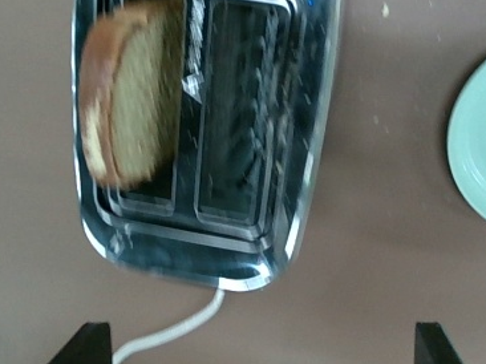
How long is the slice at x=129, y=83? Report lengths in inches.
4.2 inches
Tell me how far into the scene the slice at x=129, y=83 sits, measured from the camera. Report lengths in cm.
28.0 centimetres
